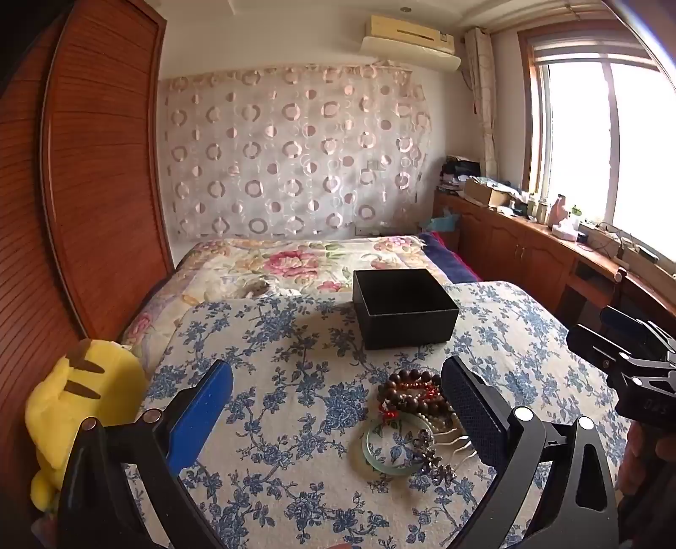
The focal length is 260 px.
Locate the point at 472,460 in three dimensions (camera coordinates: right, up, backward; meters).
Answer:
(0.132, -0.169, -0.186)

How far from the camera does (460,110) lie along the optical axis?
1.81 metres

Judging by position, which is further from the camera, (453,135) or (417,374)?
(453,135)

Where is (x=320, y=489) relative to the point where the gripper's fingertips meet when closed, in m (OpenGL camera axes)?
(-0.015, -0.139, -0.044)

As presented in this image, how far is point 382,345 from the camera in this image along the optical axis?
0.33 m

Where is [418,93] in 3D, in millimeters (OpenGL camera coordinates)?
(703, 1678, -1713)

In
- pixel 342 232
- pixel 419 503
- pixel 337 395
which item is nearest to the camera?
pixel 419 503

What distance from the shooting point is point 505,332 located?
1.172 feet

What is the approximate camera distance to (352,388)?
28.1 cm

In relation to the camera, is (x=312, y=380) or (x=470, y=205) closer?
(x=312, y=380)

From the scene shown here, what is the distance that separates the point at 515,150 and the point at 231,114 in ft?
7.53

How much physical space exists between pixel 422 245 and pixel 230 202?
153.3 cm

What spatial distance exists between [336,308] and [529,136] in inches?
82.79

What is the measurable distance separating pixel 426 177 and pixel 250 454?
7.885ft

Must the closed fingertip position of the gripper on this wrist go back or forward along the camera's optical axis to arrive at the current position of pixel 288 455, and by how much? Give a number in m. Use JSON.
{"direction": "forward", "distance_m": 0.074}

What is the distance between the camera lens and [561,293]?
1010 millimetres

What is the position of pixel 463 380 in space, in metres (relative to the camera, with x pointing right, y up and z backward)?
(0.047, -0.035, -0.084)

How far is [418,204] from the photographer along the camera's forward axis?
2.20m

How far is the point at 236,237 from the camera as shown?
6.883 ft

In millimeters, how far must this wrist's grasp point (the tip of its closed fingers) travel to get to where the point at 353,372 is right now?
187

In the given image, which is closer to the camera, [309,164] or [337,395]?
[337,395]

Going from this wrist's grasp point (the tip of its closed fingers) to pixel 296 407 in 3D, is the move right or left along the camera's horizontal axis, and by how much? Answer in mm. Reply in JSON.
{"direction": "left", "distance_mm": 44}

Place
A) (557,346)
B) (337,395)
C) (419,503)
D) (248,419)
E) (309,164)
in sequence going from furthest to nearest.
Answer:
(309,164) > (557,346) > (337,395) > (248,419) > (419,503)

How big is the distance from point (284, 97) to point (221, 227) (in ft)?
3.97

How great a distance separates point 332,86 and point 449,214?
144.2 cm

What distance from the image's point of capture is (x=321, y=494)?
0.557ft

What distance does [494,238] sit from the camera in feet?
4.99
